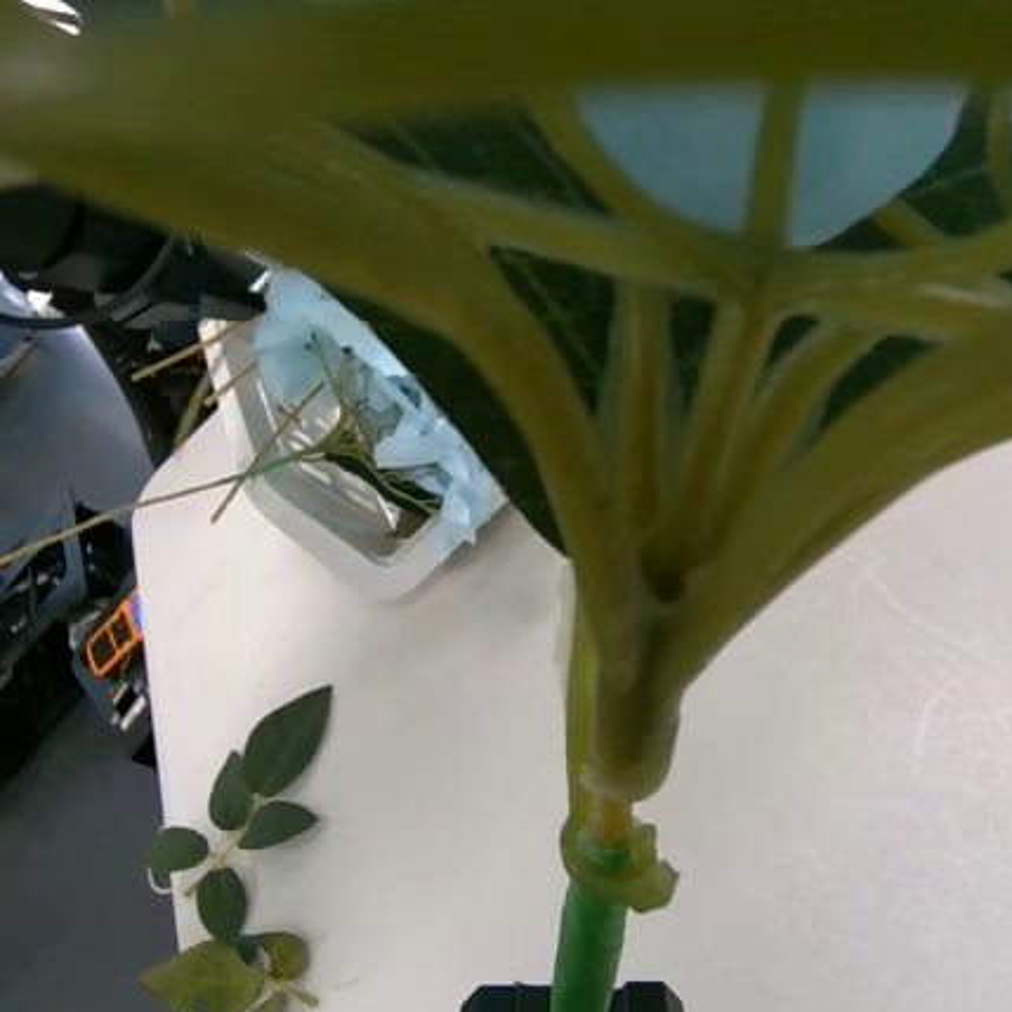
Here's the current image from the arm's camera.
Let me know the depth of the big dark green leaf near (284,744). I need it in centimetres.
Maybe 56.7 centimetres.
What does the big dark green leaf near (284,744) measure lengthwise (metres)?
My estimate is 0.070 metres.
